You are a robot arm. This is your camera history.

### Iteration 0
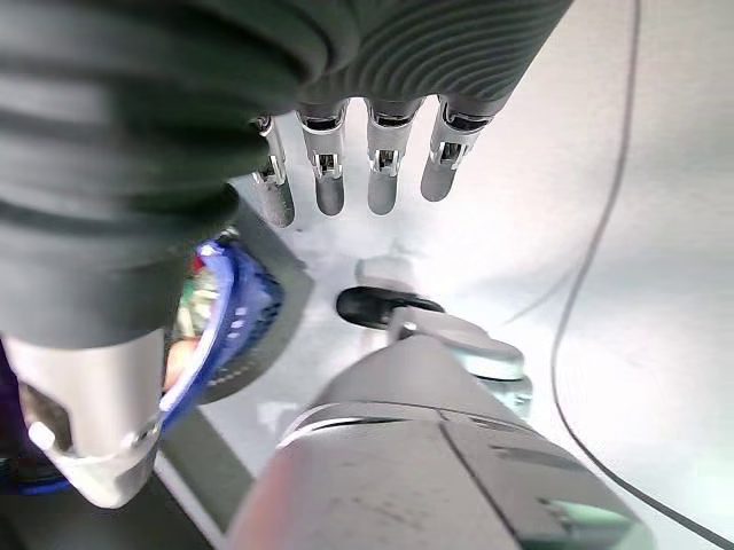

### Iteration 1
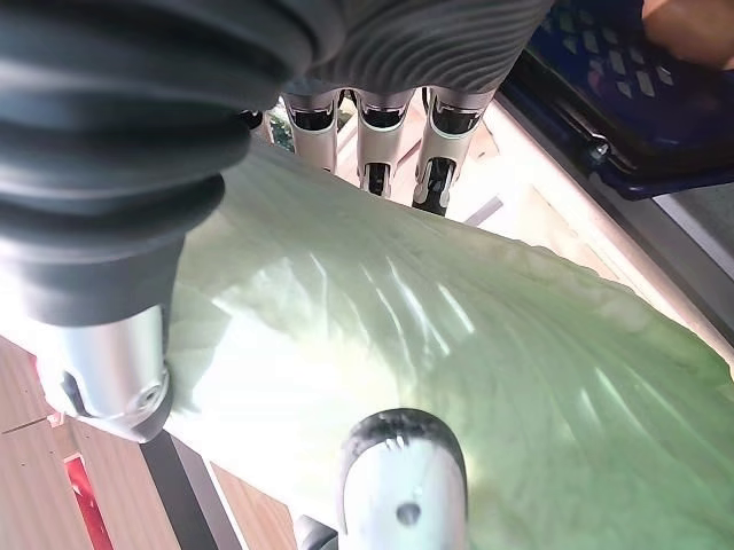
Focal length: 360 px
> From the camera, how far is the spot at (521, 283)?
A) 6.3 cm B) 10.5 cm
B
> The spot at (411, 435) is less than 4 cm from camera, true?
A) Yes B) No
B
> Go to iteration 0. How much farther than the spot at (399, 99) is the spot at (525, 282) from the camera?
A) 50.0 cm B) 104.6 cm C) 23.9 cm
A
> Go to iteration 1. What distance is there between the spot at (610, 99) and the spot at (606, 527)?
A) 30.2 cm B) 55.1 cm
A
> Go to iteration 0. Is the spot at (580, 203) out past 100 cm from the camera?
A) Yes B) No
B
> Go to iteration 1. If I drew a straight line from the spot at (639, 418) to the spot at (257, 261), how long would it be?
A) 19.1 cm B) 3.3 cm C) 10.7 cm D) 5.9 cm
C
